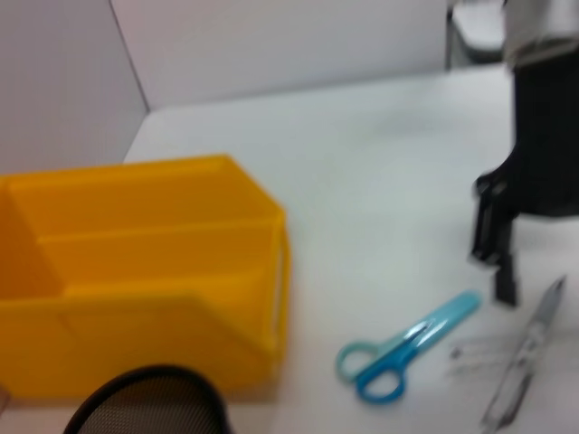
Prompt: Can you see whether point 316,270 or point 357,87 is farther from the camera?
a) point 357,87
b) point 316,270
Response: a) point 357,87

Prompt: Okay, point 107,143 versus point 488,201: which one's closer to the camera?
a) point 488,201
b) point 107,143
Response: a) point 488,201

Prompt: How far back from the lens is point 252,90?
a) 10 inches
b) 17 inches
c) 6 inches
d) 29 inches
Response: d) 29 inches

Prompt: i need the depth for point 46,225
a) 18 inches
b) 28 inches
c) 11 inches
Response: a) 18 inches

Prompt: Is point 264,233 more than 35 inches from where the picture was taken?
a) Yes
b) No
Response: b) No

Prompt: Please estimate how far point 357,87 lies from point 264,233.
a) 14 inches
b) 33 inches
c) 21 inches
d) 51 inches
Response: a) 14 inches

